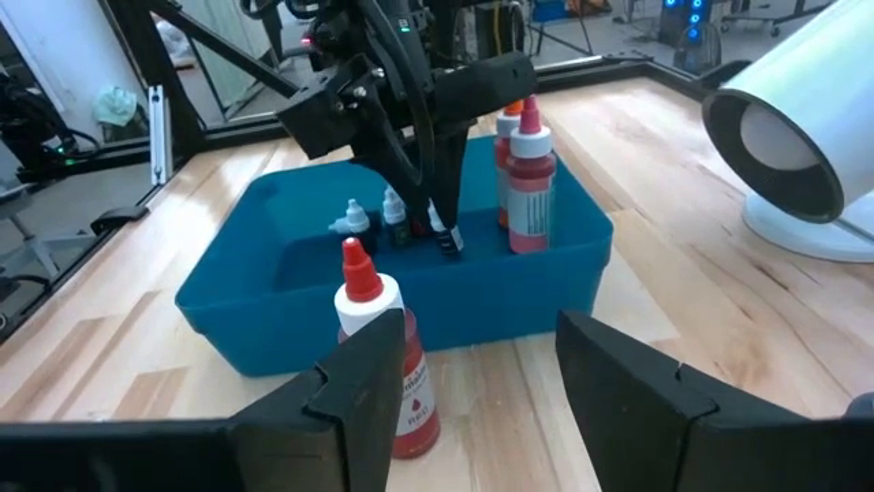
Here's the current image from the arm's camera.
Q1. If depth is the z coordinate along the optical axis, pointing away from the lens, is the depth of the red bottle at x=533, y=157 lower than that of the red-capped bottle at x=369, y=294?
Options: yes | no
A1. no

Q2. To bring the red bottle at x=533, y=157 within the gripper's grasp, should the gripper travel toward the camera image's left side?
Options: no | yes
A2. no

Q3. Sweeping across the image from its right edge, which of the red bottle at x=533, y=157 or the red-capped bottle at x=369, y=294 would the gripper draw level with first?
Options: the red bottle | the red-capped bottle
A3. the red bottle

